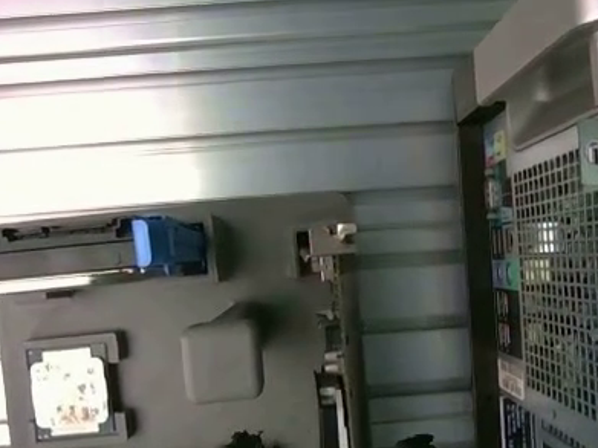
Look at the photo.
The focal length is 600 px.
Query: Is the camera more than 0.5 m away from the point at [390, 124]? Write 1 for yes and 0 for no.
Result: 0
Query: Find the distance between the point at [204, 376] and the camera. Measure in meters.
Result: 0.220 m
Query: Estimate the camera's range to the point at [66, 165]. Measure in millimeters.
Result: 371 mm
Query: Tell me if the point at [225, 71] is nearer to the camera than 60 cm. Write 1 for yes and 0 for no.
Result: 1
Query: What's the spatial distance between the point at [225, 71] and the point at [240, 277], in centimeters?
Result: 12.6 cm
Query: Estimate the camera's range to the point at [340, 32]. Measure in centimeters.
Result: 37.6 cm
